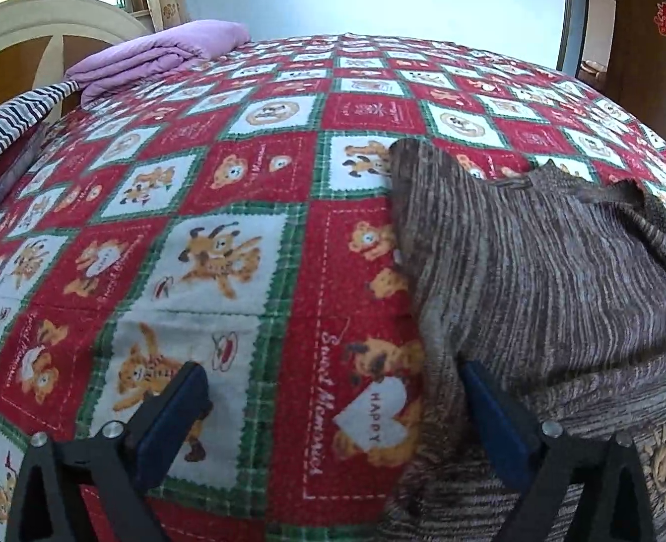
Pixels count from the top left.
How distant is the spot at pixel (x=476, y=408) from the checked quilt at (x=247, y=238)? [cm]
Approx. 13.6 centimetres.
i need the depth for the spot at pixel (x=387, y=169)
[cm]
Approx. 20.1 centimetres.
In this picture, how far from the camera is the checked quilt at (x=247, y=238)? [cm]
Approx. 16.1 centimetres.
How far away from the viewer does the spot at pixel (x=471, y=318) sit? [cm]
Approx. 11.6 centimetres.
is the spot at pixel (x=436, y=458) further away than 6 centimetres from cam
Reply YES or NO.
YES.
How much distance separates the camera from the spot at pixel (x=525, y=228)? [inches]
Approx. 6.1 inches.
